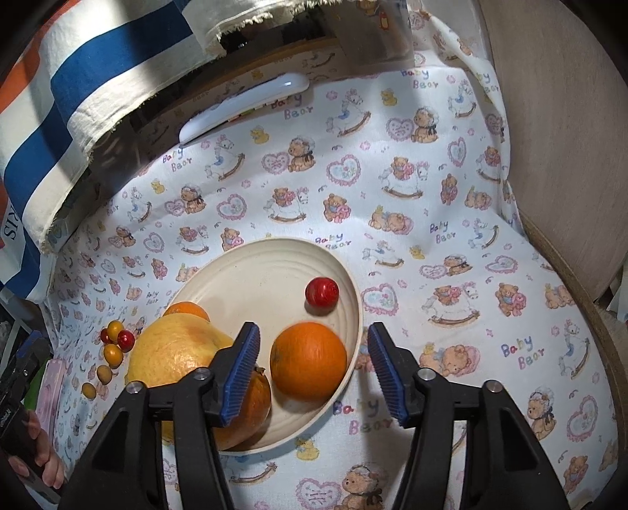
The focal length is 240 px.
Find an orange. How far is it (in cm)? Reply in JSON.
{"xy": [308, 361], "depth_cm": 11.8}
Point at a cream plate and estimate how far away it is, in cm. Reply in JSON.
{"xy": [271, 271], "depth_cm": 23.1}
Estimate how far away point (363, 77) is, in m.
0.171
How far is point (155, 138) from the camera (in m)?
0.277
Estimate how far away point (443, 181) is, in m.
0.210
